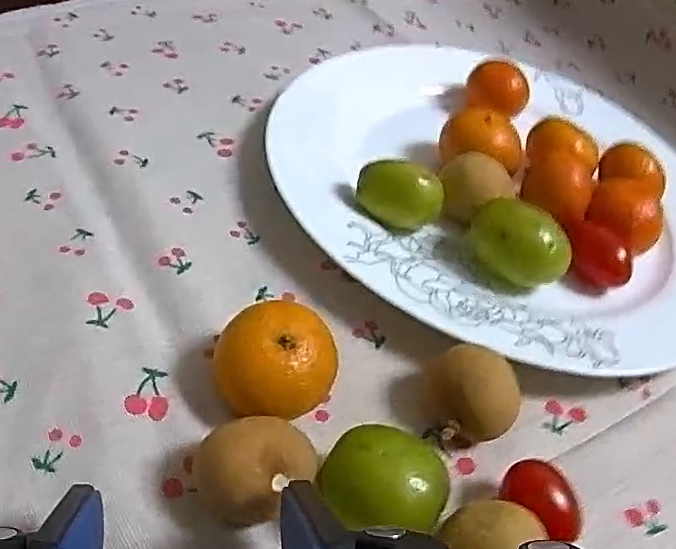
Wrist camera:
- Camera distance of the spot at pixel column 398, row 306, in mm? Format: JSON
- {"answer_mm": 228}
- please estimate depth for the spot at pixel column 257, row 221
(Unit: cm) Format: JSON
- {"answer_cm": 26.8}
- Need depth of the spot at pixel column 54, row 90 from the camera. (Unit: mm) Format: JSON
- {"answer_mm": 305}
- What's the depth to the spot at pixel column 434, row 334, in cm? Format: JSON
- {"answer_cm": 24.2}
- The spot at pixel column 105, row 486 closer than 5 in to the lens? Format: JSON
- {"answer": false}
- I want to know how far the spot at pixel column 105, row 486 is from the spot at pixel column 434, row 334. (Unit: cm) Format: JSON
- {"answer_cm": 11.5}
